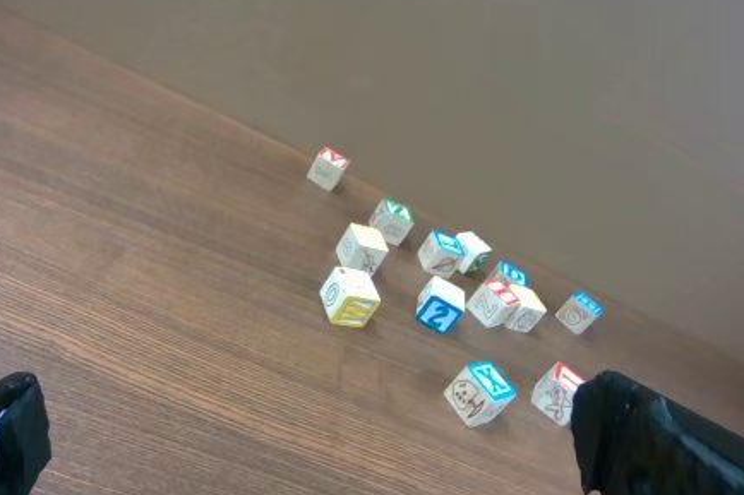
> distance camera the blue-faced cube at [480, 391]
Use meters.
0.373
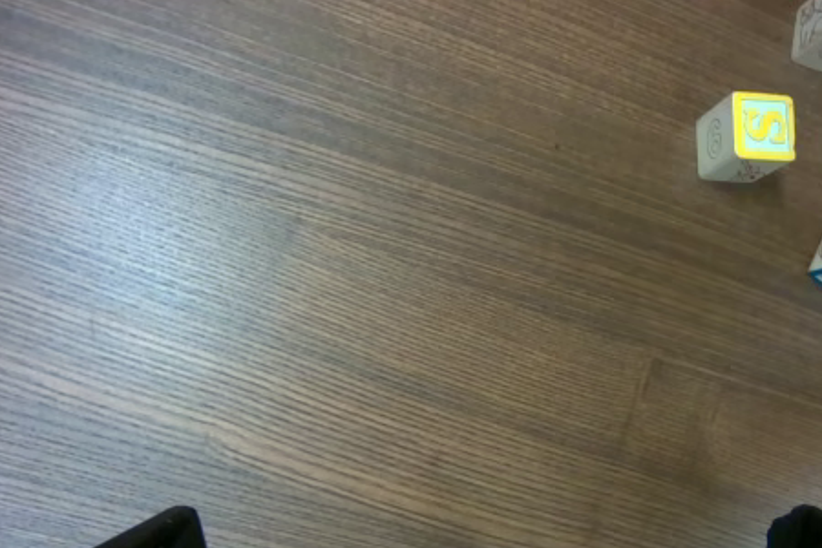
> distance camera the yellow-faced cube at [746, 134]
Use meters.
0.252
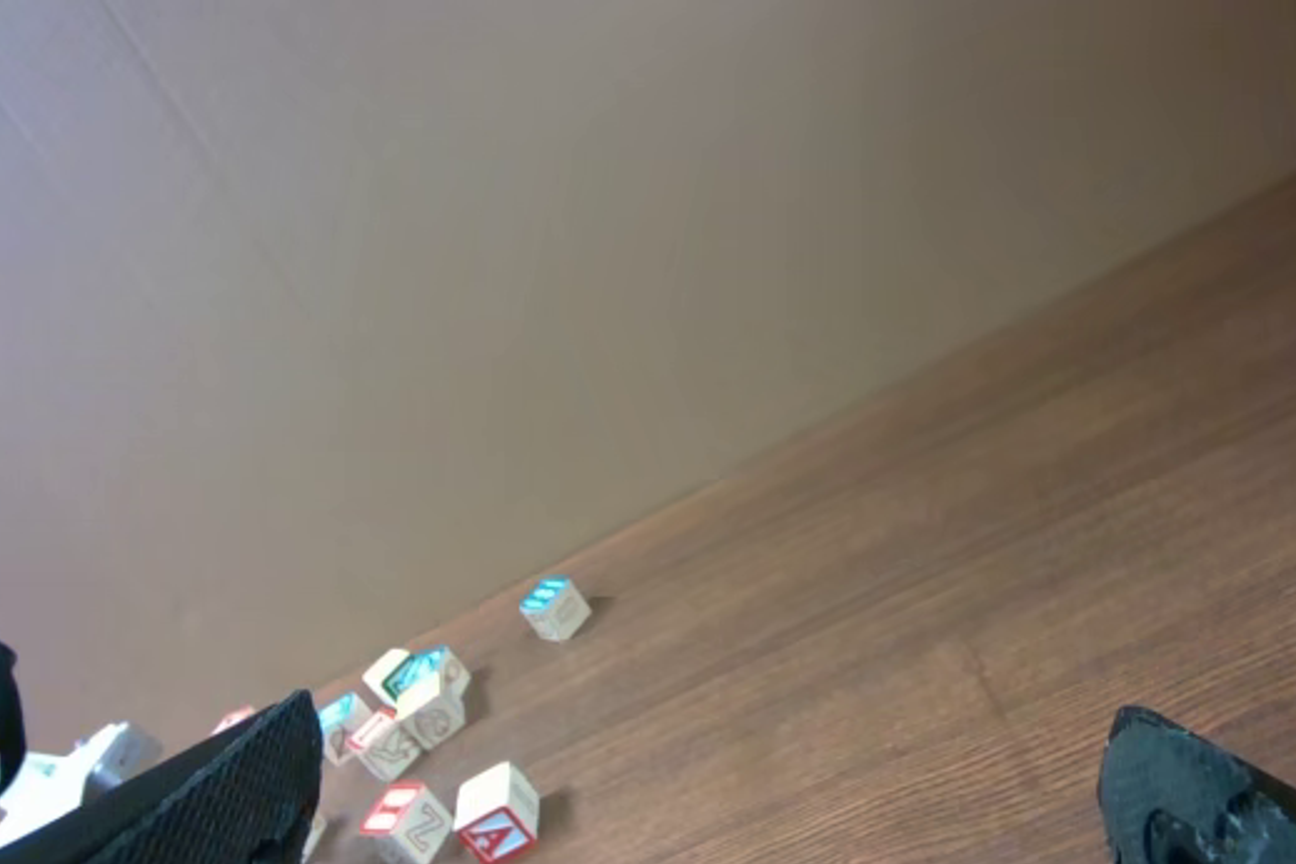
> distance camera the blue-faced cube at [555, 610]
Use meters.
0.540
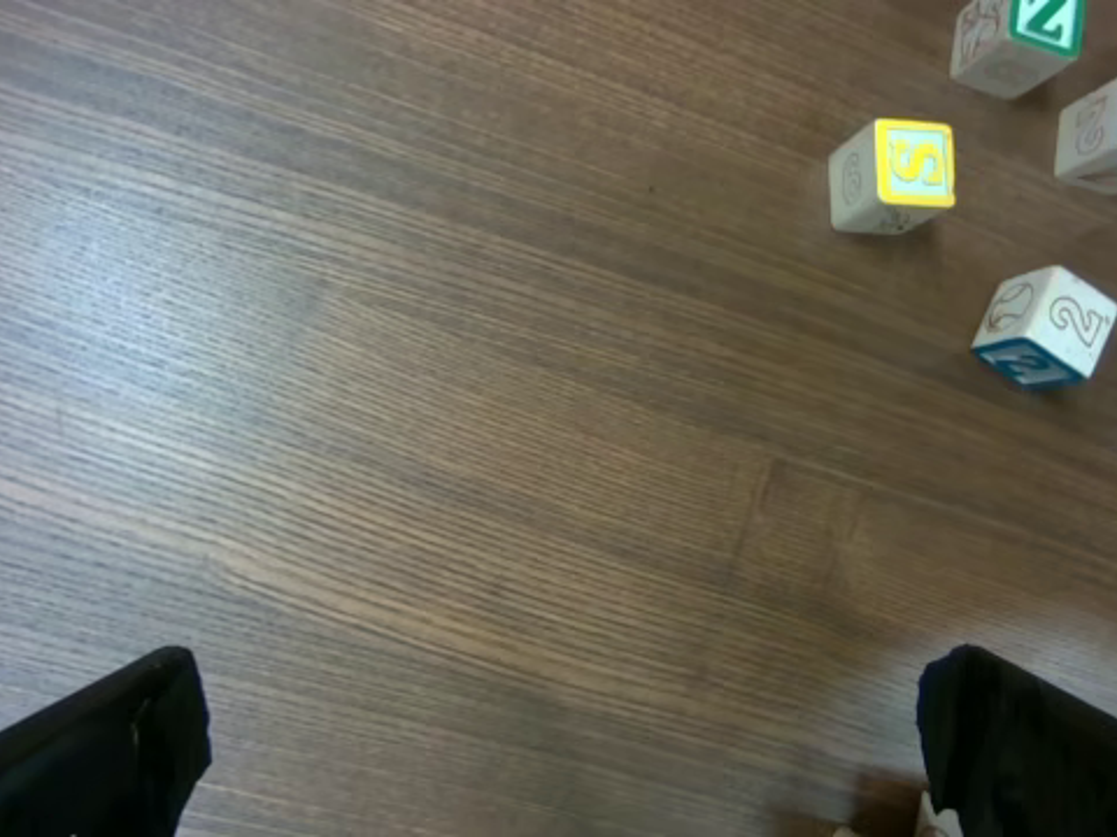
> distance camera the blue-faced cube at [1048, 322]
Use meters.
0.260
